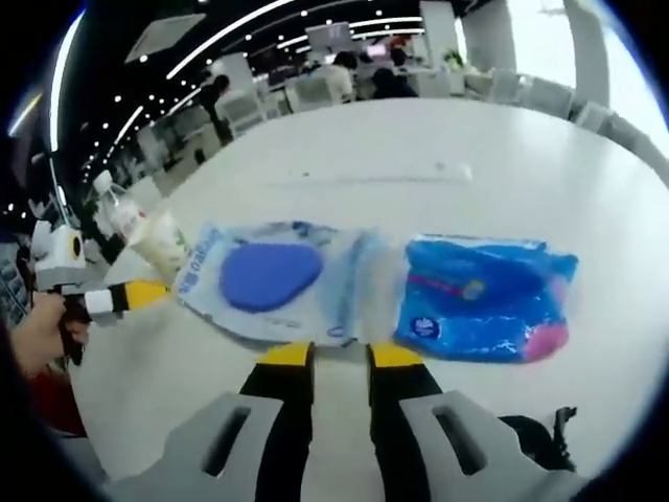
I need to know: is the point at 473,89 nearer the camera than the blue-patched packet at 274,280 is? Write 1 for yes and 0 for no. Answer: 0
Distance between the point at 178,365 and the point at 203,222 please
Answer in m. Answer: 0.242 m
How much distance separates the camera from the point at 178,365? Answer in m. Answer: 0.147 m
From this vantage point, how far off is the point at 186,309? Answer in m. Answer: 0.195 m
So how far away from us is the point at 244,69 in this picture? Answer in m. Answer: 2.574 m
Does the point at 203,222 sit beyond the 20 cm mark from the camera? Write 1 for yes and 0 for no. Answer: 1
